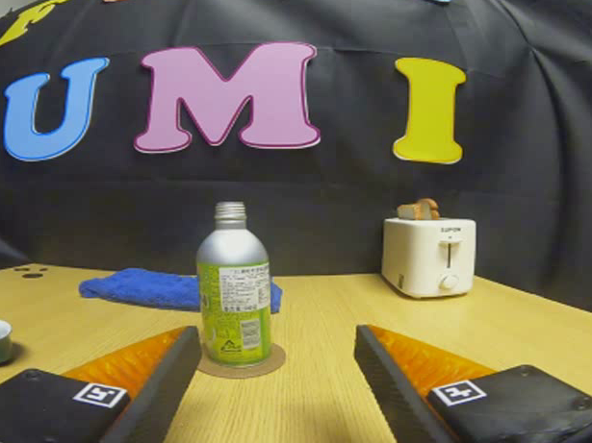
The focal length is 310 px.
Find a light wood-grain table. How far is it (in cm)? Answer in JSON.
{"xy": [294, 432], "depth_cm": 16.7}
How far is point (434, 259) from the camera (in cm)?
44.8
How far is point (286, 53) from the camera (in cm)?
54.9
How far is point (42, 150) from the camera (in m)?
0.514
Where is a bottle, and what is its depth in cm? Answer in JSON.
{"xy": [234, 283], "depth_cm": 25.0}
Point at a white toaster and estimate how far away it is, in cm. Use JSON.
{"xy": [428, 256], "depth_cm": 45.0}
